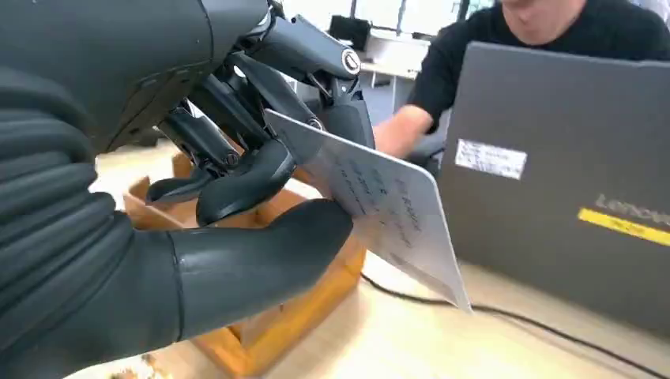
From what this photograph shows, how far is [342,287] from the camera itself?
13.09 inches

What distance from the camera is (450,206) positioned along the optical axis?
1.220ft

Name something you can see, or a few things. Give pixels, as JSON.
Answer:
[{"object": "card", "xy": [387, 207]}]
